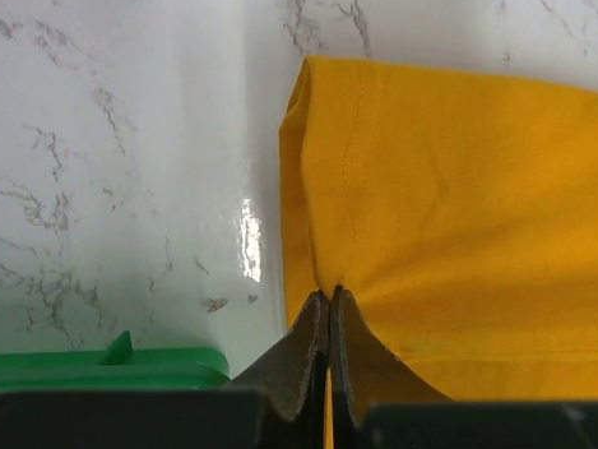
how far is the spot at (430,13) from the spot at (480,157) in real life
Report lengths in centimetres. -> 5.8
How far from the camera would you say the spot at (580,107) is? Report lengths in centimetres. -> 18.0
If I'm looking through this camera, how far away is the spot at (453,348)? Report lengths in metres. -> 0.192
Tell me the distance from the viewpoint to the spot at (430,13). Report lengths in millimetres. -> 188
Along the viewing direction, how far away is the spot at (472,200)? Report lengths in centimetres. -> 18.5
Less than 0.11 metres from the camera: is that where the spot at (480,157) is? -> Nope
